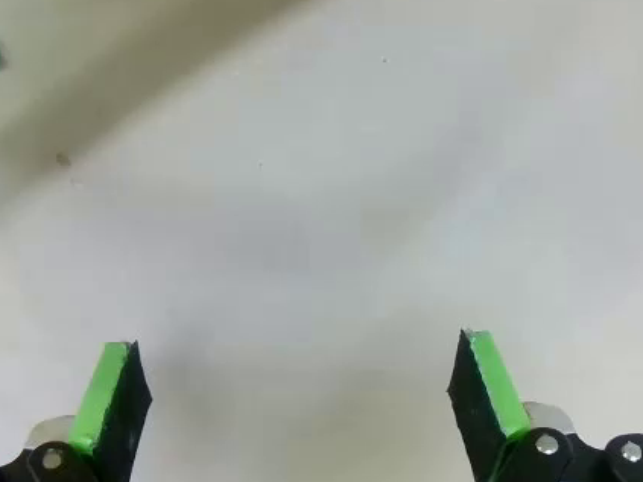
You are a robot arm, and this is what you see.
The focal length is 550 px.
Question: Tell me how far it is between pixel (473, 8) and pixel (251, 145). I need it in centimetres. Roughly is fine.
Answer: ~12 cm.

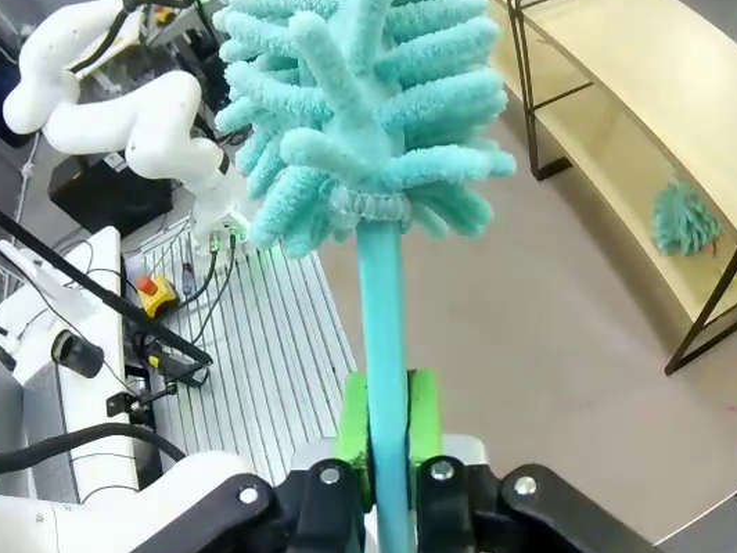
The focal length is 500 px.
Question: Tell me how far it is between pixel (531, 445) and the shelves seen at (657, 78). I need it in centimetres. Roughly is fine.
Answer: ~49 cm.

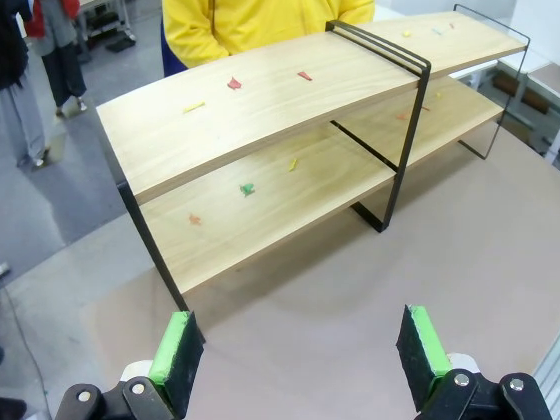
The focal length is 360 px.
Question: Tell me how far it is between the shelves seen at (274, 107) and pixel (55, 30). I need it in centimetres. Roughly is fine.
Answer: ~265 cm.

